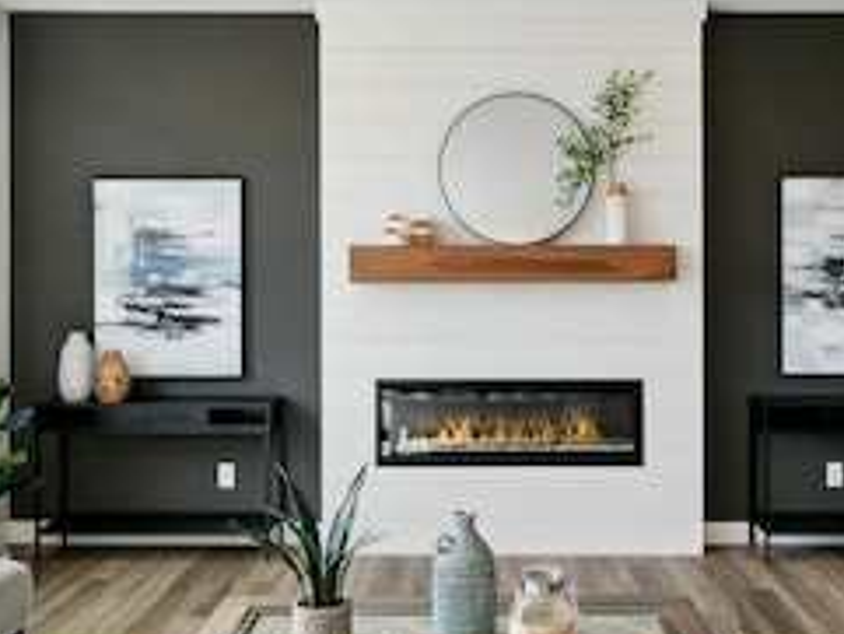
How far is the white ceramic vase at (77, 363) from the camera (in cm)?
492.2
